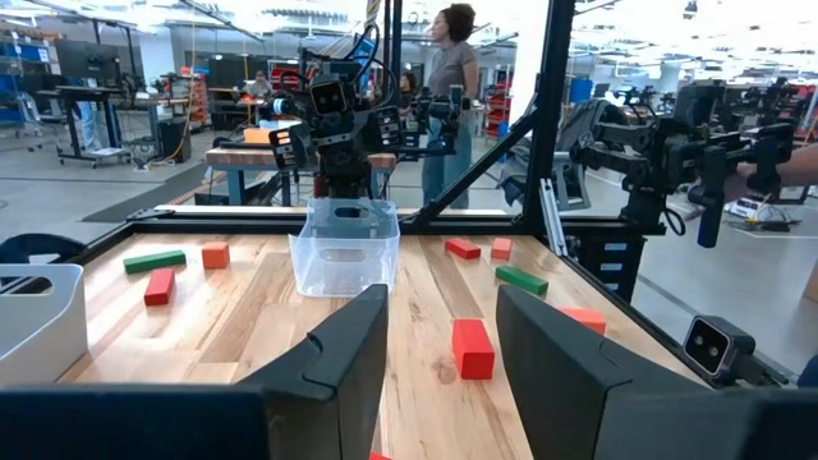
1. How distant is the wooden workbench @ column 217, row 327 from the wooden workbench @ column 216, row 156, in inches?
The Euclidean distance from the wooden workbench @ column 216, row 156 to the wooden workbench @ column 217, row 327 measures 55.4 inches.
